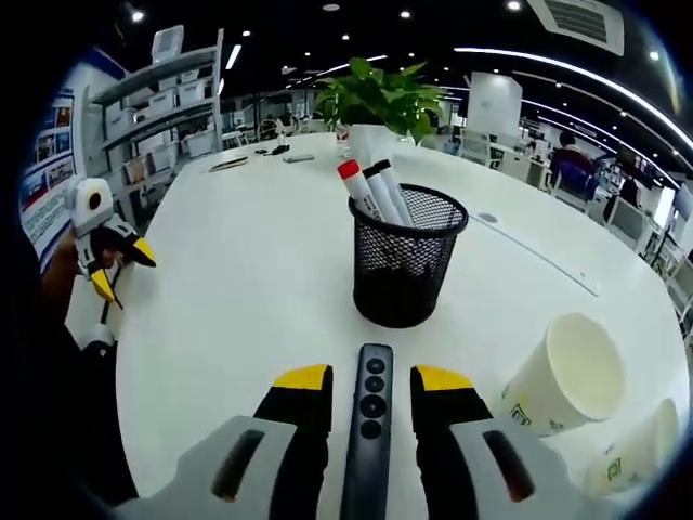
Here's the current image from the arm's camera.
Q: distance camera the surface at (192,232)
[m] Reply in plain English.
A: Relative to the camera, the surface at (192,232) sits at a depth of 0.311 m.
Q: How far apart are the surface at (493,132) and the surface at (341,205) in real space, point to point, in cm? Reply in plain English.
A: The surface at (493,132) and the surface at (341,205) are 492.0 cm apart.
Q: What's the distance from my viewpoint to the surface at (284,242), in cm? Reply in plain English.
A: Looking through the camera, the surface at (284,242) is about 29.2 cm away.
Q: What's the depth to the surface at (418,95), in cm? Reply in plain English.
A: In this image, the depth of the surface at (418,95) is roughly 46.9 cm.
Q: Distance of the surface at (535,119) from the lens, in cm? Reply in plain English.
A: The distance between the lens and the surface at (535,119) is 343.7 cm.
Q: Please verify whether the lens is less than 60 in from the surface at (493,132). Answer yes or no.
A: No
